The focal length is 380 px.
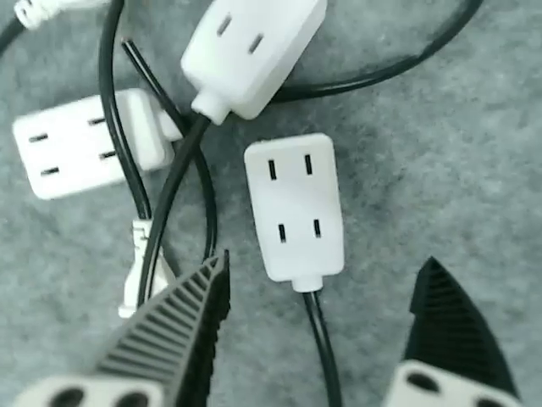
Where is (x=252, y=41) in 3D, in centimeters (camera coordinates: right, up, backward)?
(-0.6, 5.1, -12.2)

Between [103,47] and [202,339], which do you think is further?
[103,47]

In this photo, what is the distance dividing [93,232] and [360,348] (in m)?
0.12

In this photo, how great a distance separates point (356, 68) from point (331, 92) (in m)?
0.01

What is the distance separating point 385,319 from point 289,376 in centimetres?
4.5

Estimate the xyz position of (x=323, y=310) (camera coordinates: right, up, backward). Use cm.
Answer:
(2.0, -4.2, -15.1)

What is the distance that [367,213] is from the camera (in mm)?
146

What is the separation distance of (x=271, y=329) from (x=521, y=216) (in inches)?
4.07

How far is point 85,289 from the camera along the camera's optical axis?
0.16 meters

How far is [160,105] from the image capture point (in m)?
0.14

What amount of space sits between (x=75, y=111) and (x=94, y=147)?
0.01m

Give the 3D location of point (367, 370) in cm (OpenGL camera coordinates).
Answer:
(3.8, -6.6, -15.1)

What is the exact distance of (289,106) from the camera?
14.5cm

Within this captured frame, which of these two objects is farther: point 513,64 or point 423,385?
point 513,64

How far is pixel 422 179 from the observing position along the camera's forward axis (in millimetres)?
143

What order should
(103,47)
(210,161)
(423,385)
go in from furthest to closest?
(210,161) > (103,47) > (423,385)

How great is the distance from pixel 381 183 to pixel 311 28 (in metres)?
0.06

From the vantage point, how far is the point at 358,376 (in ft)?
0.50

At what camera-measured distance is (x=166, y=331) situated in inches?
3.45

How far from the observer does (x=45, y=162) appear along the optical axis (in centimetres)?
13.5

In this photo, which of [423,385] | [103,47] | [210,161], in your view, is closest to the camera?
[423,385]

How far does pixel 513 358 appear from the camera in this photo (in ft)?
0.48

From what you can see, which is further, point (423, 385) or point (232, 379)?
point (232, 379)
